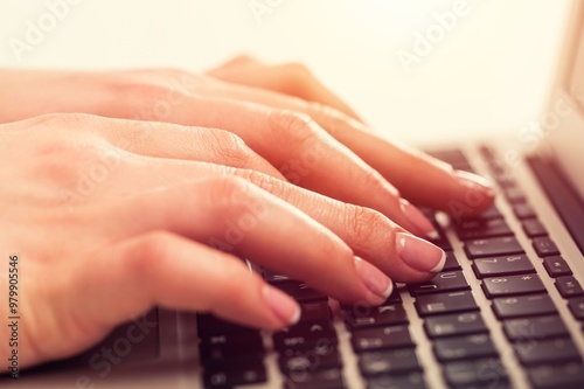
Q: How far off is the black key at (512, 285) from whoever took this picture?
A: 0.242 m
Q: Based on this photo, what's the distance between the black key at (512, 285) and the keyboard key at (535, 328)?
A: 0.017 m
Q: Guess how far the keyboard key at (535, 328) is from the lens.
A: 0.227 m
